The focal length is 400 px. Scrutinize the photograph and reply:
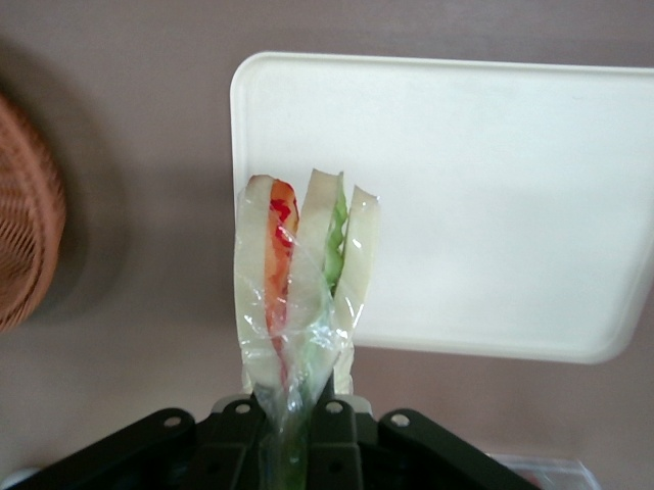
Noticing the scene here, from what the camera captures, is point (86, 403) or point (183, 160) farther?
point (86, 403)

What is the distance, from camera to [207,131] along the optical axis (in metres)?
0.35

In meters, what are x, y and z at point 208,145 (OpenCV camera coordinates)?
(-0.108, -0.094, 0.353)

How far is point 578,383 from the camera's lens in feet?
1.35

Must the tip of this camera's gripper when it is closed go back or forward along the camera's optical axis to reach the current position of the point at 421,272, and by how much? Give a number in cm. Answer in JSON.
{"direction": "forward", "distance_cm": 21.5}

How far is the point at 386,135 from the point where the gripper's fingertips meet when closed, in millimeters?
236

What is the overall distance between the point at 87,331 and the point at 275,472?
41.2 cm

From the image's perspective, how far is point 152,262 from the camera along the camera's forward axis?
0.40 m

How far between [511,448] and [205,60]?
1.674ft

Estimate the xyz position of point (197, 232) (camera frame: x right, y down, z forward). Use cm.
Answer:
(-12.8, -1.8, 38.5)

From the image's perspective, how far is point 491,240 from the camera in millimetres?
362

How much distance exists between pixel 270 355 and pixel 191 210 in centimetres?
28.4

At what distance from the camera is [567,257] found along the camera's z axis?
0.36 m

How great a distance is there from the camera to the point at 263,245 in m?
0.14

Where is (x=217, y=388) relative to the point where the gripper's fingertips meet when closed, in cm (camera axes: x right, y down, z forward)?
(-11.7, 10.6, 29.0)

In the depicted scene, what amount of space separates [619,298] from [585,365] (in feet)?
0.26

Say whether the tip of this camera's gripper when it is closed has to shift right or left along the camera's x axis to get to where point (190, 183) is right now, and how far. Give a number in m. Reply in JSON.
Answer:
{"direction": "left", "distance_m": 0.117}

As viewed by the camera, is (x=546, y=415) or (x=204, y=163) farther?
(x=546, y=415)

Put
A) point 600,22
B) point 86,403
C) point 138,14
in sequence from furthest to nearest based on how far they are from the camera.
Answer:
point 86,403, point 138,14, point 600,22

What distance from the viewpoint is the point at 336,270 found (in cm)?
14.4

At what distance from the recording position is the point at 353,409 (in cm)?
11.7

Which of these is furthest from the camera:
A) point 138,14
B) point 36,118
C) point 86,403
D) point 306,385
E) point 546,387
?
point 86,403

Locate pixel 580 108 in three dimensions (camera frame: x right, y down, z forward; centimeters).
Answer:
(20.2, -11.4, 31.6)

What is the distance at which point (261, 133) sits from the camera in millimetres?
343

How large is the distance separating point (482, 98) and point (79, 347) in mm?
489

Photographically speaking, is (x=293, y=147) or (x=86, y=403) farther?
(x=86, y=403)

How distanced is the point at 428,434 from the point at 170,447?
0.220 feet
